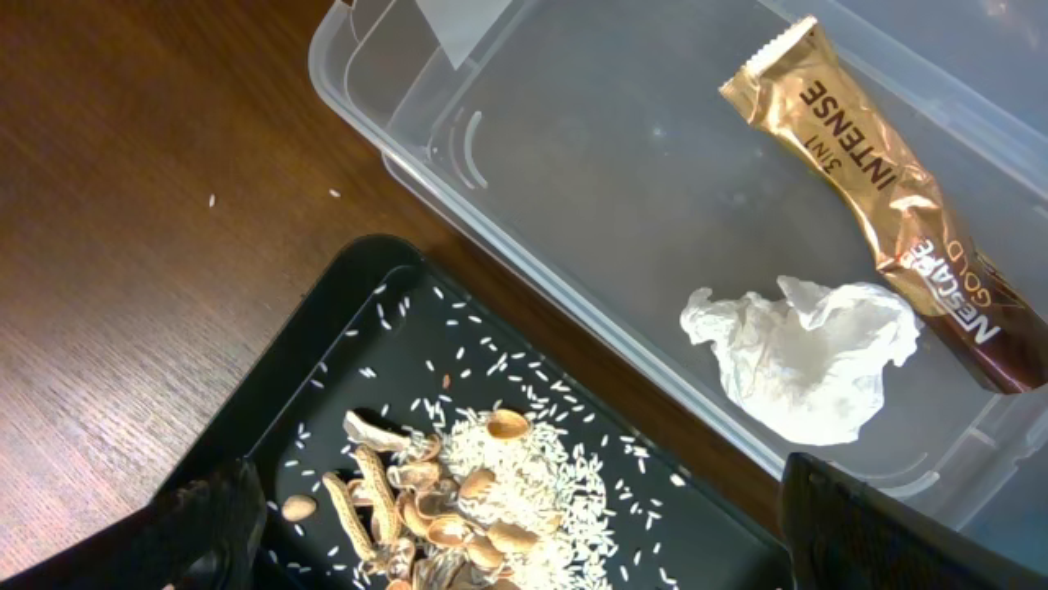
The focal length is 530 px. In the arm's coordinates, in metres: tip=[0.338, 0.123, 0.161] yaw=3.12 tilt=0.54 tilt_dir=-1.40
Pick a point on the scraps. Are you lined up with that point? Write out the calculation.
Scraps: pixel (442, 490)
Spot straight below the gripper: (559, 390)
Offset right in the picture ≈ -0.057 m
Offset up in the picture ≈ -0.050 m
Picture right, in the arm's axes = (cos(yaw), sin(yaw)) = (cos(3.12), sin(3.12)) = (-1.000, 0.022)
Picture up, in the arm's axes = (-sin(yaw), cos(yaw)) = (-0.022, -1.000)
Move = offset right * picture right + offset up * picture up = -0.057 * (-1.000, 0.022) + (-0.050) * (-0.022, -1.000) = (0.058, 0.049) m
New position = tip + move = (0.338, 0.123) + (0.058, 0.049) = (0.396, 0.172) m
Distance to move = sqrt(0.058^2 + 0.049^2) = 0.076 m
Lined up (within 0.02 m)? 0.076 >= 0.02, so no
